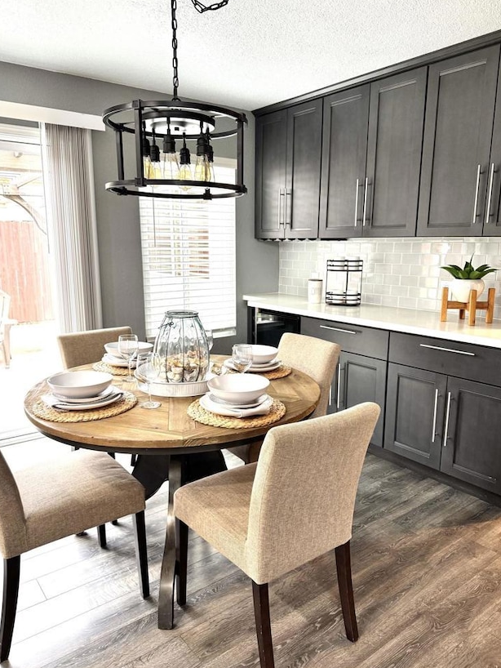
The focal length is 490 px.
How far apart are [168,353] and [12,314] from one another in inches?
92.2

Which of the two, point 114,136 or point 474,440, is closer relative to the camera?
point 474,440

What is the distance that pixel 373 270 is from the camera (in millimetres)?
3903

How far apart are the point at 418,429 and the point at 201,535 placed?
1785mm

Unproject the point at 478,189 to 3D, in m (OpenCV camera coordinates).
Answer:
(1.33, -0.84, 2.84)

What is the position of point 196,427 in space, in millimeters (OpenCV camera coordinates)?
(-186, 320, 1665)

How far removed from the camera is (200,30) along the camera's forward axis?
2.62 m

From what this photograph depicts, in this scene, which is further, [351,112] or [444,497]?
[351,112]

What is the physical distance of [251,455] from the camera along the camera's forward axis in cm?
239

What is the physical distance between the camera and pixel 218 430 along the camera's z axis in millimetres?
1638

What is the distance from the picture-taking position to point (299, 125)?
154 inches

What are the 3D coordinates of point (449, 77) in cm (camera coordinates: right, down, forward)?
(119, -153, 292)

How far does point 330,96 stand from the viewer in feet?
11.9

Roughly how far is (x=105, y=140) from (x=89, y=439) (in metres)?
2.64

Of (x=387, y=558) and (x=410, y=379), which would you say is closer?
(x=387, y=558)

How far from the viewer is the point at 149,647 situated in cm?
173

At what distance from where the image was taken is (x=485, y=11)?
2402 mm

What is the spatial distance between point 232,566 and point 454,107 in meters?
2.82

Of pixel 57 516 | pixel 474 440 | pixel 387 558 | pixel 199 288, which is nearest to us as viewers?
pixel 57 516

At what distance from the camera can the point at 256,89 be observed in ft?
12.0

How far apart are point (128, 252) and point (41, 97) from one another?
115 cm

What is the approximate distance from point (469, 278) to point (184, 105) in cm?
221

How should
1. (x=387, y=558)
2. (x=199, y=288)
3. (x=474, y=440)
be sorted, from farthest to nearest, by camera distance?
(x=199, y=288) > (x=474, y=440) > (x=387, y=558)
